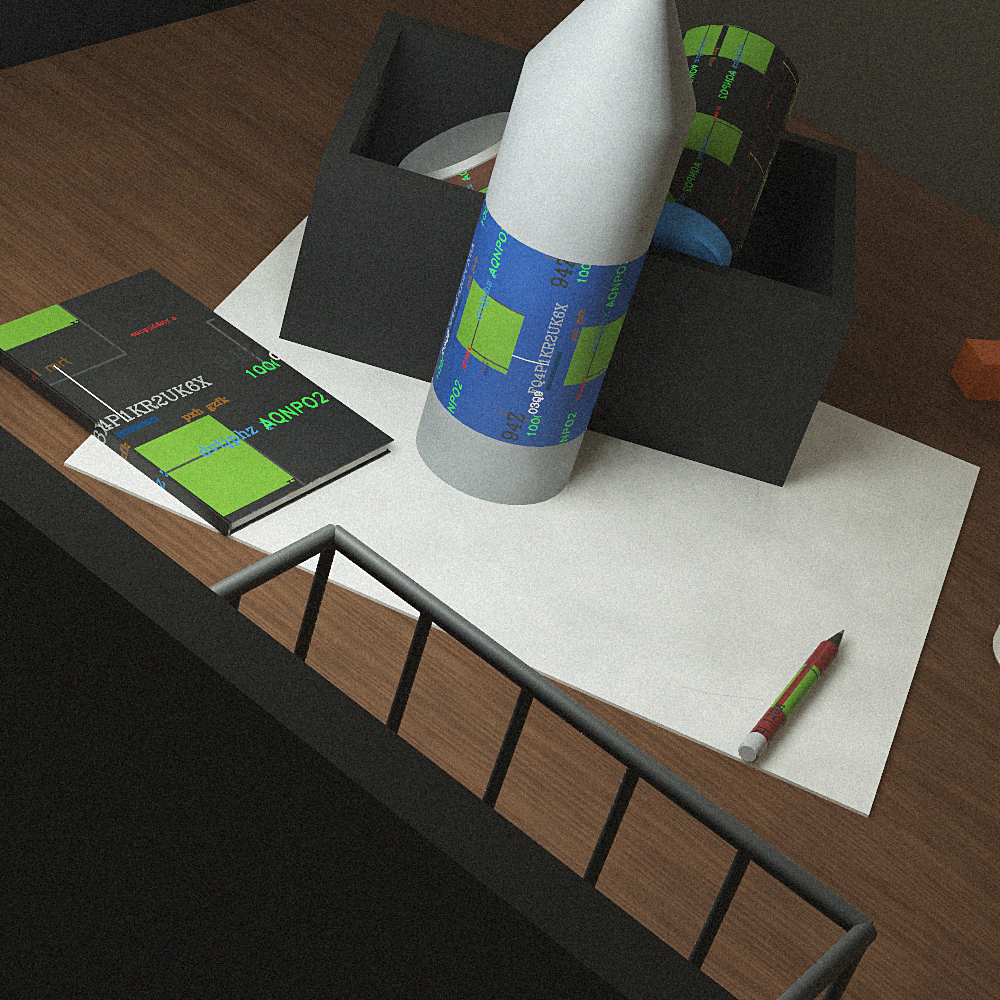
What's the distance from my viewpoint to the pen near (789, 699)? [m] -> About 1.14 metres
How much distance separates the camera from the point at (122, 200)? [m] -> About 1.37 metres
Checking: how far is the point at (454, 118) from my camera right now? [m] -> About 1.41 metres
How far do you reckon the point at (294, 479) is from the pen near (789, 699)? [m] -> About 0.28 metres
Is it the case that the point at (509, 874) is closer to the camera than the point at (688, 509)? -> Yes
If I'm looking through this camera, how far away is the point at (294, 479)? [m] -> About 1.18 metres
Report the depth value at the point at (355, 461). [m] -> About 1.21 metres
